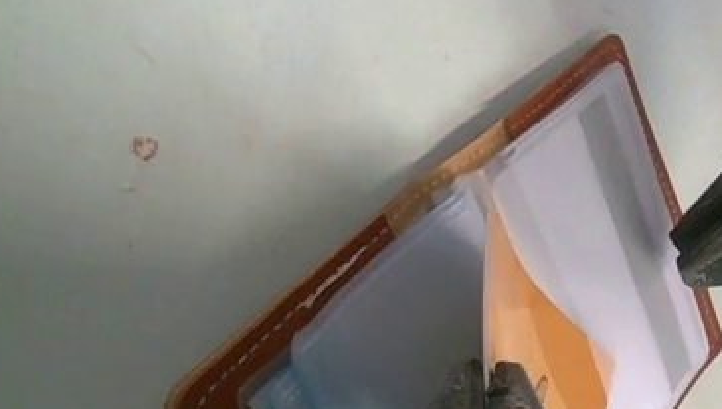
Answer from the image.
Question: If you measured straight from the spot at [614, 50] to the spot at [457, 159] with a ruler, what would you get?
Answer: approx. 3 inches

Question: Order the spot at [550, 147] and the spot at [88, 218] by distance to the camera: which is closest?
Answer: the spot at [88, 218]

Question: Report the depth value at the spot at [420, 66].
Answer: approx. 7 inches

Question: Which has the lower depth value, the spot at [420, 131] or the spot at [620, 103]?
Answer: the spot at [420, 131]

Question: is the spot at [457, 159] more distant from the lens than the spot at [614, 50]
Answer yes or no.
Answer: no

